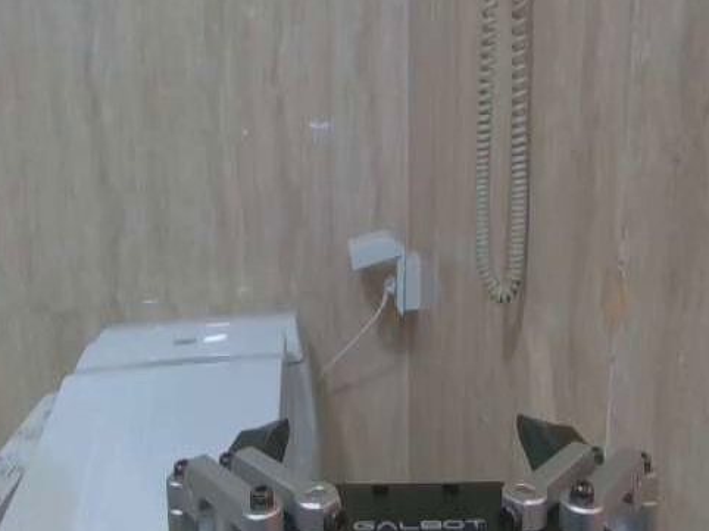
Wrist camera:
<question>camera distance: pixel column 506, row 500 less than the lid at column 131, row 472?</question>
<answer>Yes.</answer>
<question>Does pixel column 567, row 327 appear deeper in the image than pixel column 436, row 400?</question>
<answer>No.</answer>
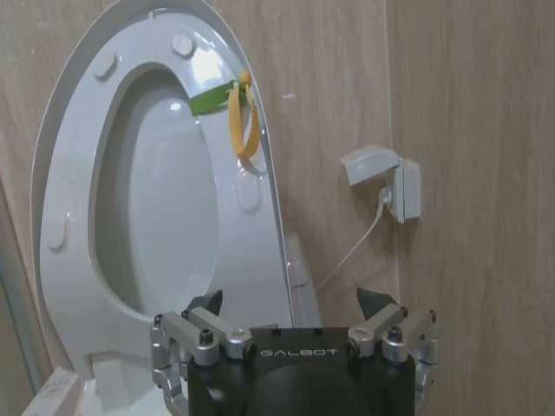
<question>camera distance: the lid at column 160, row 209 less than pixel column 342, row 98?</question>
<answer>Yes.</answer>
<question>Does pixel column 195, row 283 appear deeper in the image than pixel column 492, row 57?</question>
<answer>Yes.</answer>
